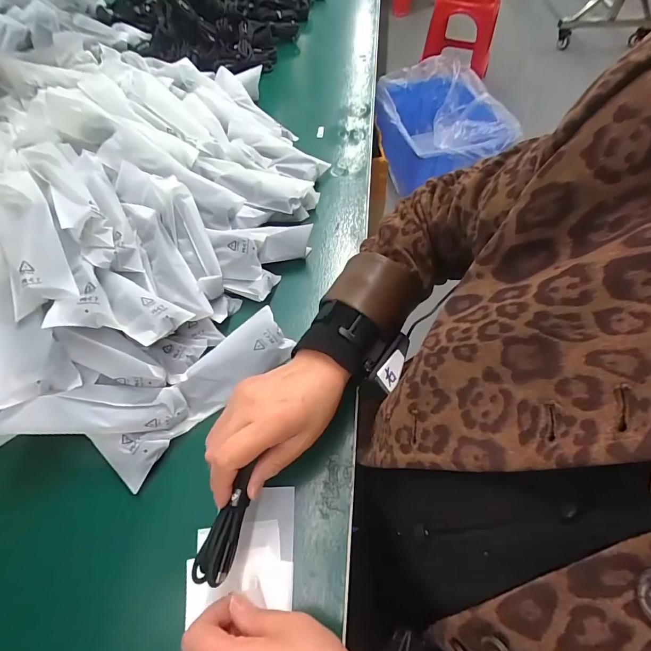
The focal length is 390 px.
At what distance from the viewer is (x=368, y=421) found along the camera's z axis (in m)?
0.443

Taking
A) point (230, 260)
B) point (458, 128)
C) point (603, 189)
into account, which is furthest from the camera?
point (458, 128)

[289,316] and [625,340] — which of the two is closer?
[625,340]

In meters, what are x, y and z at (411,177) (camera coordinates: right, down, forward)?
(0.345, -0.591, 1.561)

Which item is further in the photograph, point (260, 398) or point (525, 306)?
point (260, 398)

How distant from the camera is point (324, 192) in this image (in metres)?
0.577

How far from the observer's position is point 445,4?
164.1cm

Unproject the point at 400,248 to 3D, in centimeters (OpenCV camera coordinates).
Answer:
(7.1, -7.3, 37.0)

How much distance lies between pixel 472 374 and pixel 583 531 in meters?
0.086

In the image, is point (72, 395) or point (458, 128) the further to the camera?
point (458, 128)

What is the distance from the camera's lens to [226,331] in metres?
0.447

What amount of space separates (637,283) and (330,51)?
2.988ft

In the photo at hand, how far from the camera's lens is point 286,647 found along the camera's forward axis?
0.781 ft

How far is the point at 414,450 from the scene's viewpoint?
237mm

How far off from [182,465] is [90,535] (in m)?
0.115

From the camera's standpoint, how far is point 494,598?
18.0cm

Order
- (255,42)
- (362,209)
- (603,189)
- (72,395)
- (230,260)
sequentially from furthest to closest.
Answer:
(255,42)
(362,209)
(230,260)
(72,395)
(603,189)

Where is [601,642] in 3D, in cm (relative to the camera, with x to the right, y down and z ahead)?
(10.2, 11.7, 14.5)

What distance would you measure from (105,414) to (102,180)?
0.251 metres

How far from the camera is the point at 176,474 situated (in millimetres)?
382

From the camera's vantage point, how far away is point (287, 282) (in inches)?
19.21

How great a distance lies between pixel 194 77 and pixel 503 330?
591mm

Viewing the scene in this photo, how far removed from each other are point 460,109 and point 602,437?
6.053ft
